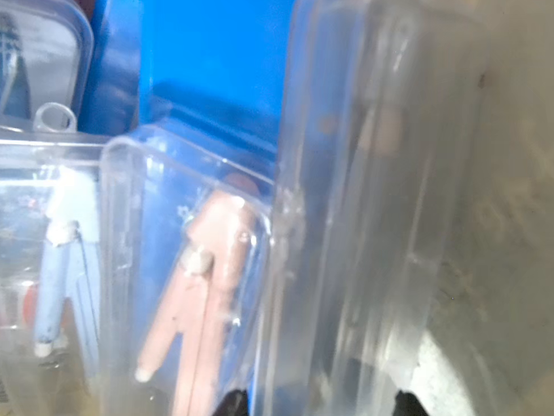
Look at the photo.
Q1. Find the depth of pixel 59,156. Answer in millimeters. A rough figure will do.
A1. Close to 126 millimetres.

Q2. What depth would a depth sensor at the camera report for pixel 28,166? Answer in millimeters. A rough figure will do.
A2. It's about 126 millimetres away.

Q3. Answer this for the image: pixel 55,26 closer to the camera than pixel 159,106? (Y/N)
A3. N.

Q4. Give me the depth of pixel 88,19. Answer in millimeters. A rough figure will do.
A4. 156 millimetres, roughly.

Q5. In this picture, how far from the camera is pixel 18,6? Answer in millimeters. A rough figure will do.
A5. 140 millimetres from the camera.

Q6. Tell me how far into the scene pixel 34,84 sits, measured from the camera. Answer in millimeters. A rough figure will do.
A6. It's roughly 149 millimetres from the lens.

